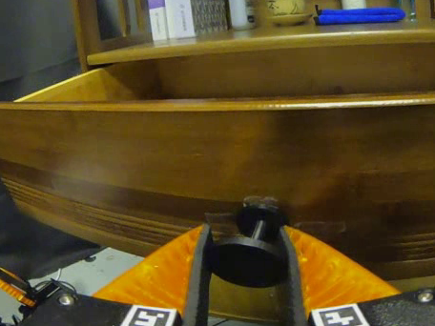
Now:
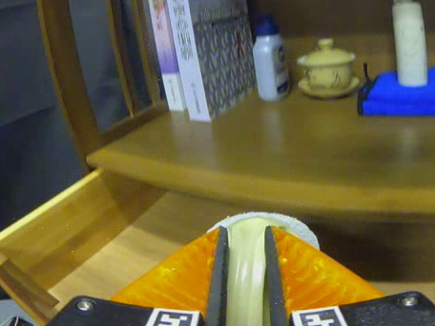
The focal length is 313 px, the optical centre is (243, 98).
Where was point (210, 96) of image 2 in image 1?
[195, 17]
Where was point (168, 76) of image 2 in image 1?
[155, 10]
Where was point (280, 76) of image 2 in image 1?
[249, 9]
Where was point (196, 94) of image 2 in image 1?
[184, 14]
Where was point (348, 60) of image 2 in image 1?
out of view
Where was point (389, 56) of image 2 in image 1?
out of view
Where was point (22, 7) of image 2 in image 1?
out of view
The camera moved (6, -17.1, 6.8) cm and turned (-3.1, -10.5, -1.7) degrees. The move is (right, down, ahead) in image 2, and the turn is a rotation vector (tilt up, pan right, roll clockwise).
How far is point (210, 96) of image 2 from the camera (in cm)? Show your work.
Match in image 1: (195, 17)
Lens distortion: too large to triangulate
Depth by eye ≈ 40.8 cm
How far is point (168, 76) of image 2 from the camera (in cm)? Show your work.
Match in image 1: (155, 10)
Lens distortion: too large to triangulate
Depth by eye ≈ 45.6 cm
